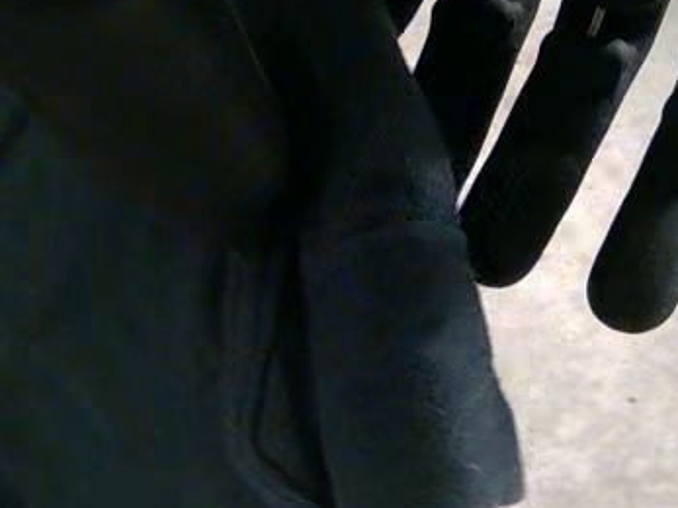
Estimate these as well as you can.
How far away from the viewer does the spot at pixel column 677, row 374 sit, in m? 0.712 m
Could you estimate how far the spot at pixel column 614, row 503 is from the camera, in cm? 62.9 cm
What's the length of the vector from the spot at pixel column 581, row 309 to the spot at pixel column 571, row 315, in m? 0.014 m
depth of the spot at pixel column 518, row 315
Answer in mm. 684 mm
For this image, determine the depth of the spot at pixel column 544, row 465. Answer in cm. 62.5 cm
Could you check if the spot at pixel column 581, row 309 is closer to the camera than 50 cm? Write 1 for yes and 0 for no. 0
